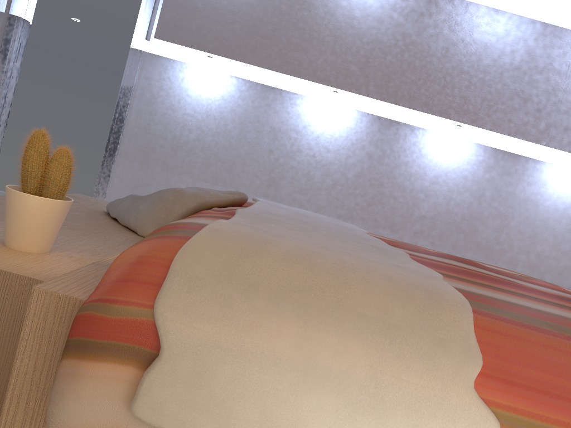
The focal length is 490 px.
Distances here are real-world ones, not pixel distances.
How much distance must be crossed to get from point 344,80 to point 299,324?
9.97ft

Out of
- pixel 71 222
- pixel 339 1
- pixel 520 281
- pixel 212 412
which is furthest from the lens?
pixel 339 1

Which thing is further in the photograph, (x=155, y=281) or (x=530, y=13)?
(x=530, y=13)

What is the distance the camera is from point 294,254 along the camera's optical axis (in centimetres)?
81

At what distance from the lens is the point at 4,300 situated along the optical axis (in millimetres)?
940

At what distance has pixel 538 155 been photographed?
3.76 metres

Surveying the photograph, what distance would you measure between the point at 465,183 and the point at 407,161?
0.47 metres

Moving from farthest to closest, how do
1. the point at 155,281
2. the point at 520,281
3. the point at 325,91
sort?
the point at 325,91 → the point at 520,281 → the point at 155,281

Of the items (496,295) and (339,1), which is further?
(339,1)

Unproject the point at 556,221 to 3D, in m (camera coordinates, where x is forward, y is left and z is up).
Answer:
(3.79, -2.07, -0.06)

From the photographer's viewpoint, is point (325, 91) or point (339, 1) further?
point (325, 91)

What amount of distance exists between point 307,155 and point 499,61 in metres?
1.51

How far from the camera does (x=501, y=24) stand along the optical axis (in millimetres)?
3489

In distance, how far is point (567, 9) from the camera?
3487mm

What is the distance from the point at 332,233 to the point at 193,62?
2.79 m

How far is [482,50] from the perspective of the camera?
350 cm

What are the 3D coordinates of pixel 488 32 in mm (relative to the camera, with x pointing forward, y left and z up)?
(3491, -1435, 1281)

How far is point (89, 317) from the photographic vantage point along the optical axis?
0.68 m

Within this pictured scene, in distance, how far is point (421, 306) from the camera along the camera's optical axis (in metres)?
0.78

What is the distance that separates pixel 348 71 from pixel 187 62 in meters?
1.21

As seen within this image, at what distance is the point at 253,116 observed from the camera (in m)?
3.74

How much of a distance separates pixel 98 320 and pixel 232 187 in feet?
10.2

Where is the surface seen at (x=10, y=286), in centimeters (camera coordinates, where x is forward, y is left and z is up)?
(94, 52, -14)
